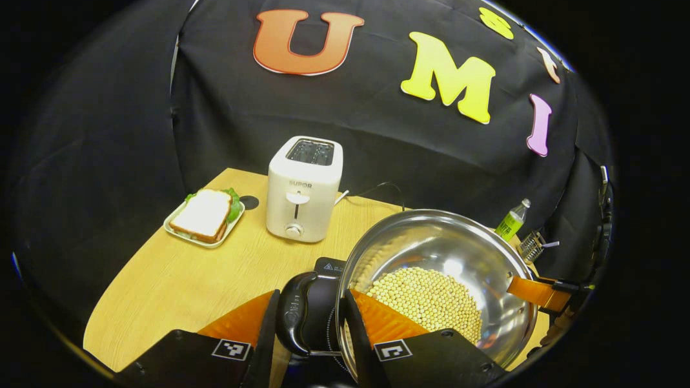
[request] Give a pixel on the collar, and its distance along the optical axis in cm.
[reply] I don't see the collar anywhere in the frame.
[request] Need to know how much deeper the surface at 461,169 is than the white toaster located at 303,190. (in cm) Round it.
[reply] Around 31 cm
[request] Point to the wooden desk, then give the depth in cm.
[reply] 184,286, 20 cm
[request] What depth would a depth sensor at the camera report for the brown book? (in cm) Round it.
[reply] I can't spot any brown book.
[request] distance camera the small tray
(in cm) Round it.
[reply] Around 27 cm
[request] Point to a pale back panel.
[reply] I can't find the pale back panel in this picture.
